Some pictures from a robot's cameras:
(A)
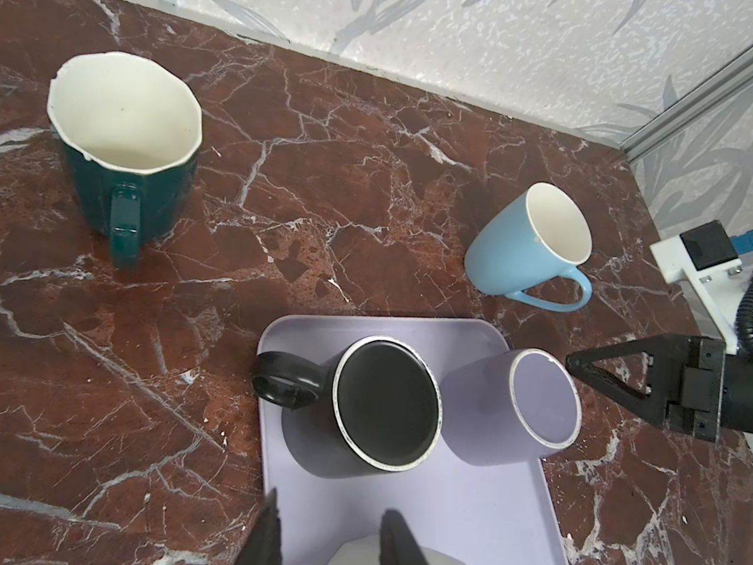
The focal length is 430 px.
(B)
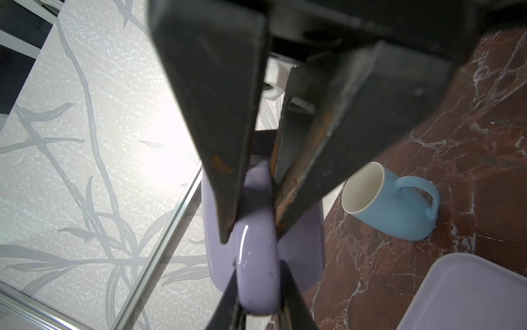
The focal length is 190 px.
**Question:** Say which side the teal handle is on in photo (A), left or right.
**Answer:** left

